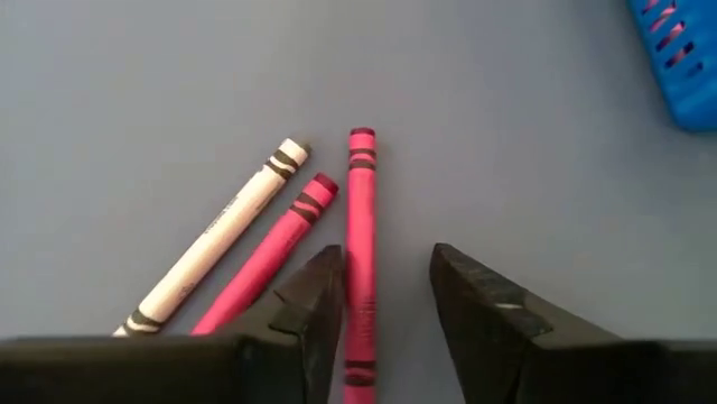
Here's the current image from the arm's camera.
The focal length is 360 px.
The blue tray at pixel [676, 21] won't move. To reach it, does the pink crayon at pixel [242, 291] go up or down in the image? -> up
In the picture, is the pink crayon further left or further right than the blue tray at pixel [676, 21]? -> left
Would advancing the gripper 2.3 in along its pointing direction leave the fingertips short of the point level with the blue tray at pixel [676, 21]? -> no
